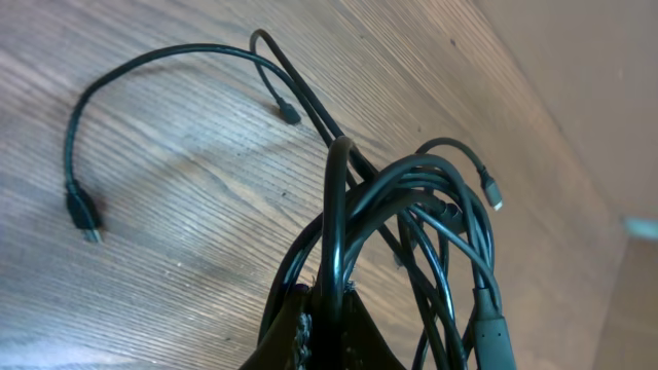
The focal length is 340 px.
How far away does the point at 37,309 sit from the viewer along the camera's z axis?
8.97 inches

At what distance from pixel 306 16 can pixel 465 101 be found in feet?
0.818

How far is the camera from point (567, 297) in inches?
25.61

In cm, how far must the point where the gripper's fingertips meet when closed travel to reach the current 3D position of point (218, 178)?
21.8

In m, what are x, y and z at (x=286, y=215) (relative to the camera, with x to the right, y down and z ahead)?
(-0.042, 0.029, 0.323)

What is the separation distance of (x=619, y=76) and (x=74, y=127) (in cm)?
63.1

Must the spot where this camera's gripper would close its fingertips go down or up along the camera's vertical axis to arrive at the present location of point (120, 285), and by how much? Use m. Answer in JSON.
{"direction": "down", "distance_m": 0.042}

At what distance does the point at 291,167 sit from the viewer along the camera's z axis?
32.3 cm

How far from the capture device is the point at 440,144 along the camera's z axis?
43.1 cm

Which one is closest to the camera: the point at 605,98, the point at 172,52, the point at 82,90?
the point at 82,90

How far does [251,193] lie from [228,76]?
10.4cm

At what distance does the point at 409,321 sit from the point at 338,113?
273mm

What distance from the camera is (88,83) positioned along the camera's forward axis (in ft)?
0.774

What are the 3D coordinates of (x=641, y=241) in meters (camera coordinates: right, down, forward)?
(0.736, 0.131, 0.783)

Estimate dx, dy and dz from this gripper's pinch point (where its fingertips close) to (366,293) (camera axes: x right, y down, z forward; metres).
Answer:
(0.042, 0.089, 0.286)

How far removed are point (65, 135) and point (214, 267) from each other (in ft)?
0.485

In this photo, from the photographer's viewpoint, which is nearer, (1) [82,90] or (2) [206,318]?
(1) [82,90]

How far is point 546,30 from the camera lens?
44.7 cm

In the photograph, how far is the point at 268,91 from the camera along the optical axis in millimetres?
307

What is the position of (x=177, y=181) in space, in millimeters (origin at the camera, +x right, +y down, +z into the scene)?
(-124, -3, 270)

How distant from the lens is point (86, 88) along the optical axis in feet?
0.772

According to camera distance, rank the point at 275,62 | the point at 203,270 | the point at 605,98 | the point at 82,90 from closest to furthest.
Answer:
the point at 82,90 → the point at 203,270 → the point at 275,62 → the point at 605,98

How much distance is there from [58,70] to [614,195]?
0.933m

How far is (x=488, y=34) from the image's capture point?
474 millimetres

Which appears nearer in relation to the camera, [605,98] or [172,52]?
[172,52]

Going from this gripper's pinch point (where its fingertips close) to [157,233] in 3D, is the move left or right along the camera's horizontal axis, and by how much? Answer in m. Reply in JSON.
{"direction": "left", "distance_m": 0.136}
